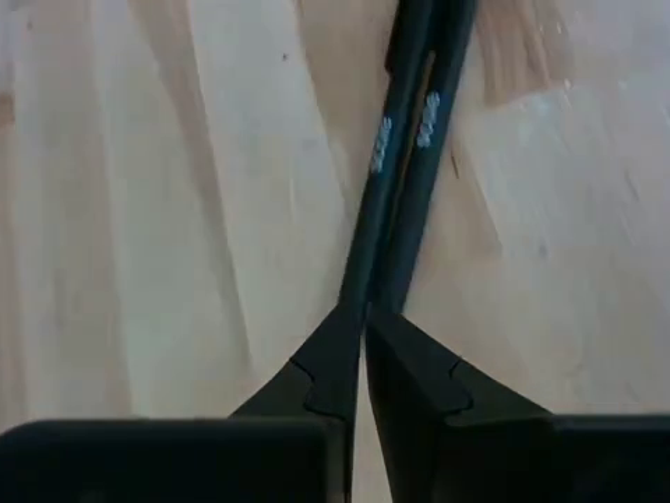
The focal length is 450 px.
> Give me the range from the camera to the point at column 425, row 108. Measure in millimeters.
149 mm
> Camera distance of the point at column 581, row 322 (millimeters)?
131 mm
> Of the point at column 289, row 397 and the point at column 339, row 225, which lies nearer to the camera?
the point at column 289, row 397
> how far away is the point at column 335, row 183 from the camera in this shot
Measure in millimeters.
157 mm
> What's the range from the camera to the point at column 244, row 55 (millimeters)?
178 mm
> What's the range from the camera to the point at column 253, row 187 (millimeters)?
164 mm
